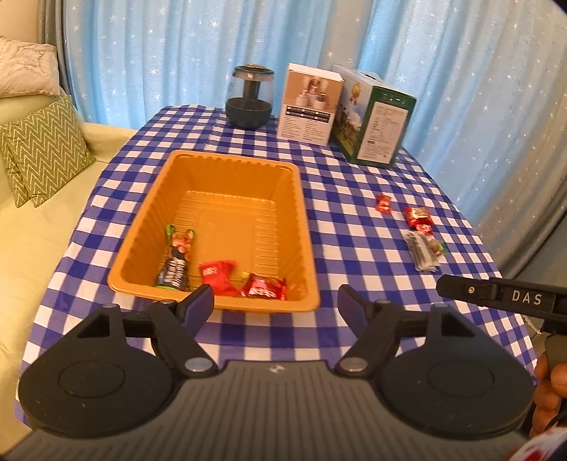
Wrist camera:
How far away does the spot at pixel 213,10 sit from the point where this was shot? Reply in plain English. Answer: I'd say 67.8 centimeters.
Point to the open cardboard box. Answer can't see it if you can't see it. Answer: can't see it
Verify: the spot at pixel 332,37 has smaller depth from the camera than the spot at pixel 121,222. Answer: No.
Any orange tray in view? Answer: Yes.
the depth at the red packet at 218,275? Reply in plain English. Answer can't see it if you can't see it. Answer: It's about 29.4 centimeters away.
